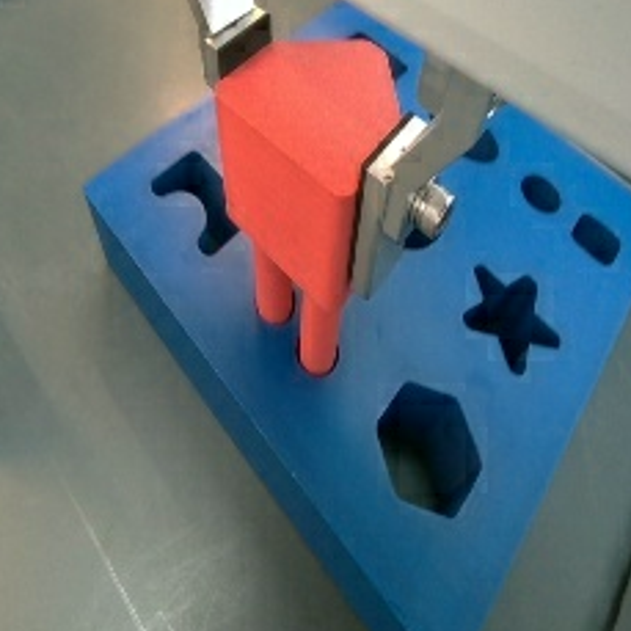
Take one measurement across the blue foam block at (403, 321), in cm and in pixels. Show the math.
Real span ~ 24.3 cm
Endpoints: (236, 443), (607, 175)
Apparent span = sqrt((607 - 236)**2 + (443 - 175)**2) = 458 px
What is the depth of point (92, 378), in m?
0.232
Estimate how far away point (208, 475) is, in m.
0.214
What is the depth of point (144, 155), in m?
0.236
